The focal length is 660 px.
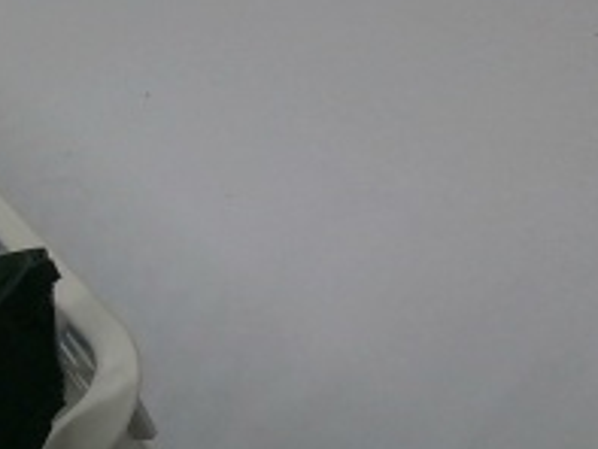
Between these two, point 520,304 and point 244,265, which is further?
point 244,265

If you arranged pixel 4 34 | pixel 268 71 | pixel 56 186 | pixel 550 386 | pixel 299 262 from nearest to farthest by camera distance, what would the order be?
pixel 550 386
pixel 299 262
pixel 56 186
pixel 268 71
pixel 4 34

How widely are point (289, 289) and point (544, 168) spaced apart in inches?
4.01

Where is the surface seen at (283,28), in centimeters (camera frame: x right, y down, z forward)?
(-0.6, -8.9, 30.9)

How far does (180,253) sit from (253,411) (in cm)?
6.6

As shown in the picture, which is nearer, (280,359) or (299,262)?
(280,359)

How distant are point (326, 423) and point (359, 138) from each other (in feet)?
0.383

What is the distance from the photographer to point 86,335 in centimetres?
10.8

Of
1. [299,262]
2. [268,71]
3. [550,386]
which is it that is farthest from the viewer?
[268,71]

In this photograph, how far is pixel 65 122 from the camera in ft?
0.928

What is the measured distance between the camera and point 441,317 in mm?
197

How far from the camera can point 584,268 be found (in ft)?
0.664

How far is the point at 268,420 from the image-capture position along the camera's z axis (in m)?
0.182

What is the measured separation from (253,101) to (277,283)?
9.6 cm

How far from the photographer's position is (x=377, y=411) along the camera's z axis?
0.179 m

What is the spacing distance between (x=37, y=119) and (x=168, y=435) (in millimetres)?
163

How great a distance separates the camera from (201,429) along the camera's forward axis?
182 millimetres

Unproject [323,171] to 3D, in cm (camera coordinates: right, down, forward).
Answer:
(0.9, -1.9, 24.4)

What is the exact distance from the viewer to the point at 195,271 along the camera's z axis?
220mm

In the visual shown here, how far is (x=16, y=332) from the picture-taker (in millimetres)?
81

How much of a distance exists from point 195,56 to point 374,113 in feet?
0.306

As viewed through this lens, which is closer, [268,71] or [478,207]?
[478,207]

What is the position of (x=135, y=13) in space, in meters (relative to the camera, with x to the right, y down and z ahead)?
(-0.080, -0.103, 0.334)
